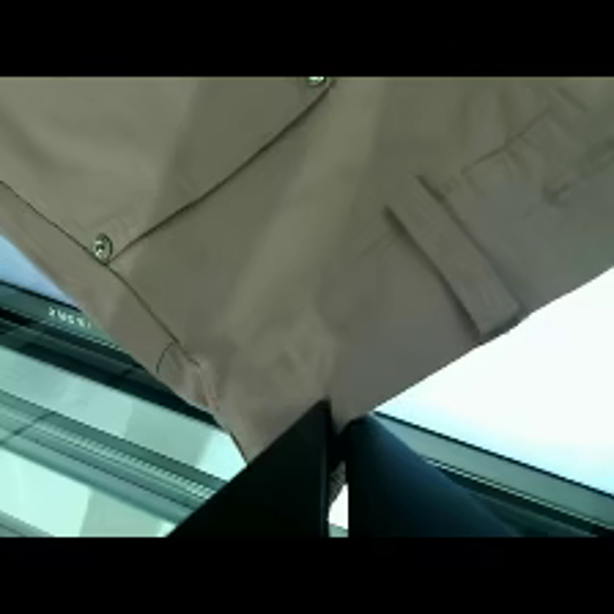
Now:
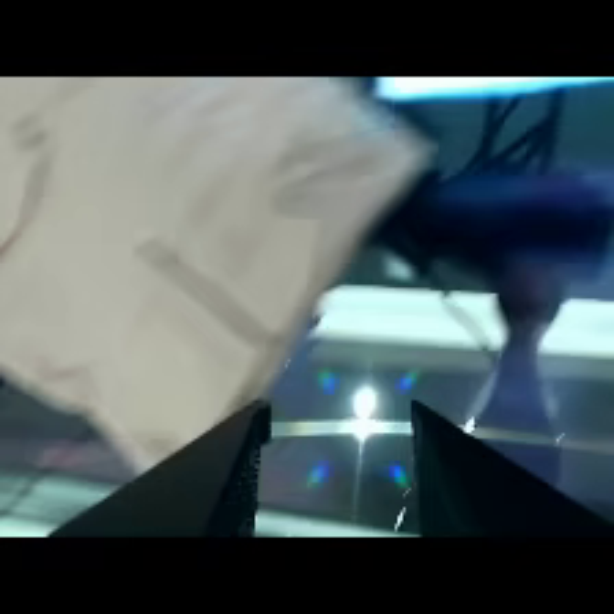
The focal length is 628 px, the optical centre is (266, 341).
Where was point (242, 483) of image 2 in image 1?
on the gripper
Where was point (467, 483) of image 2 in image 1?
on the gripper
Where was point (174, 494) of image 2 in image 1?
on the gripper
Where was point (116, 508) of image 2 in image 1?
on the gripper
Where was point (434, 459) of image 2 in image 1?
on the gripper
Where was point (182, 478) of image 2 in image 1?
on the gripper
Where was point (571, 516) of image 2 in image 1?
on the gripper
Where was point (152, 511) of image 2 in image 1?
on the gripper
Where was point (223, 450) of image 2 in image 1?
on the gripper
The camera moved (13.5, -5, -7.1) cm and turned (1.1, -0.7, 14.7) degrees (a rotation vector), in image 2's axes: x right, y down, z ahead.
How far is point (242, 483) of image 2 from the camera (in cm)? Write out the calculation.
Match in image 1: it moves with the camera, so can't triangulate
Depth by eye ≈ 13.8 cm
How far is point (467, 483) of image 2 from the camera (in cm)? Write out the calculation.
Match in image 1: it moves with the camera, so can't triangulate
Depth by eye ≈ 11.8 cm
